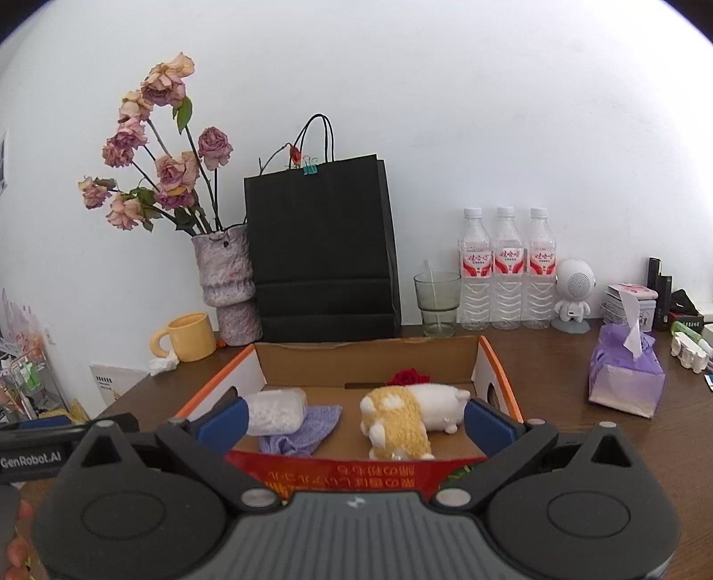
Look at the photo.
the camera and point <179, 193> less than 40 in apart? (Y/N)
Y

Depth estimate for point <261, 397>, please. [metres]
0.335 m

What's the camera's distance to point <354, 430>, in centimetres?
38.0 cm

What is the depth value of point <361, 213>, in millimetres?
511 mm

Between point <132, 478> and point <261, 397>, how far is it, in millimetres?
292 mm

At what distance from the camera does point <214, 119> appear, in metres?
0.598 m

